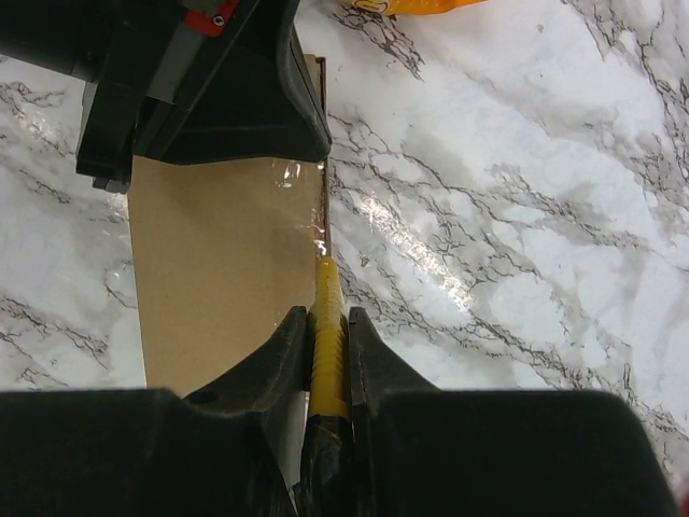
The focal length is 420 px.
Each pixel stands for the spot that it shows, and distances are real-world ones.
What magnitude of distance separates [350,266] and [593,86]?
19.5 centimetres

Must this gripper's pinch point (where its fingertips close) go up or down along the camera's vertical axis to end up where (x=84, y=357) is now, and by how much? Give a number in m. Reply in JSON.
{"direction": "down", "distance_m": 0.042}

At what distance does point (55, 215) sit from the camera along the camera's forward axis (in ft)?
0.823

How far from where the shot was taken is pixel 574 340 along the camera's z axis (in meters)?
0.303

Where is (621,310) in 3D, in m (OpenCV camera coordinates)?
(0.198, 0.036, 0.303)

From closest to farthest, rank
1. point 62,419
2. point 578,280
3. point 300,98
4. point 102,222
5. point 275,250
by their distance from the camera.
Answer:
point 62,419 → point 300,98 → point 275,250 → point 102,222 → point 578,280

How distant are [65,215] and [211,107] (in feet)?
0.532

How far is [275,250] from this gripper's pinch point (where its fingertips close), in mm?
77

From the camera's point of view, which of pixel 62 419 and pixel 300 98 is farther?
pixel 300 98

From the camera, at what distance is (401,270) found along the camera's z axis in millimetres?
280

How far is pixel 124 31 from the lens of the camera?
0.290 ft

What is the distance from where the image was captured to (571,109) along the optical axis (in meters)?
0.270

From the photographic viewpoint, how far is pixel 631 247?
29.4 centimetres

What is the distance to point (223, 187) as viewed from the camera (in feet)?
0.672

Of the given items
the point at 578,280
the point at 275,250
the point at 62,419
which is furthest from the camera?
the point at 578,280

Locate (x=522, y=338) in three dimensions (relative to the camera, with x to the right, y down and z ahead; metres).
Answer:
(0.124, 0.055, 0.299)

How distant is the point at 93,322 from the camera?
265 millimetres

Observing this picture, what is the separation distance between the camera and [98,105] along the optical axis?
0.108 m

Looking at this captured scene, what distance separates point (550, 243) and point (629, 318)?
8.7 cm

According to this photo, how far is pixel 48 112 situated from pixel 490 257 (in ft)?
0.931

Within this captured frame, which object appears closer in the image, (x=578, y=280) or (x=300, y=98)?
(x=300, y=98)

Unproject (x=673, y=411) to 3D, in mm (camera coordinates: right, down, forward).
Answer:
(253, 117, 324)

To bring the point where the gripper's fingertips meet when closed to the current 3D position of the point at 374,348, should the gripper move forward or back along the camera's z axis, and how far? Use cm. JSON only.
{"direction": "back", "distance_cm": 4.5}

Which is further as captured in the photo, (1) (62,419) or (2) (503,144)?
(2) (503,144)

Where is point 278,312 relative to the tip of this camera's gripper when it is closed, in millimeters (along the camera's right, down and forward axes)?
(-30, 7, 71)

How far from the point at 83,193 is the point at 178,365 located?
0.398 feet

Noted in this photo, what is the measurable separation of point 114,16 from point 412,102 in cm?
19.6
